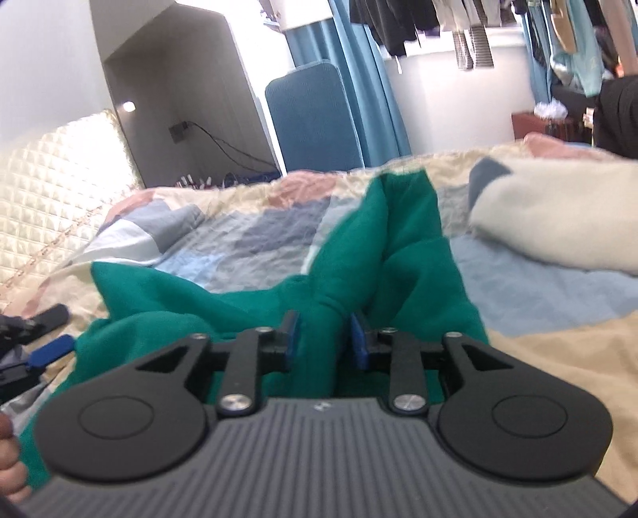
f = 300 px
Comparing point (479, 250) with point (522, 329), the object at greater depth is point (479, 250).
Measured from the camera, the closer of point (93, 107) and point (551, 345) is point (551, 345).
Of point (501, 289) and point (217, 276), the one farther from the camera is point (217, 276).
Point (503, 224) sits 0.274 meters from the camera.
